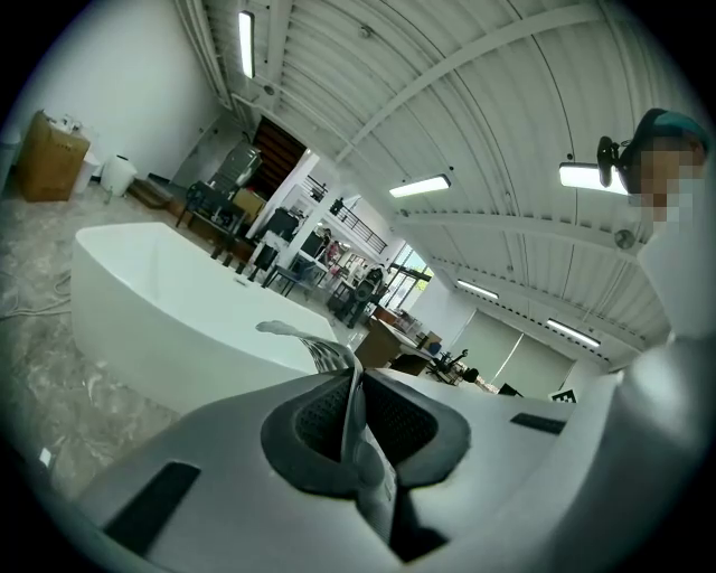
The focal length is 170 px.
Input: Can you tell me which is farther away, the spot at pixel <467, 214> or the spot at pixel <218, 340>?
Output: the spot at pixel <467, 214>
Input: Camera-wise, the spot at pixel <443, 340> or the spot at pixel <262, 158>, which is closer?
Output: the spot at pixel <262, 158>
Input: For the spot at pixel <243, 347> and the spot at pixel <417, 367>, which is farther from the camera?
Output: the spot at pixel <417, 367>
Input: Depth of the spot at pixel <469, 223> from the viewer, in m?
Output: 2.17 meters
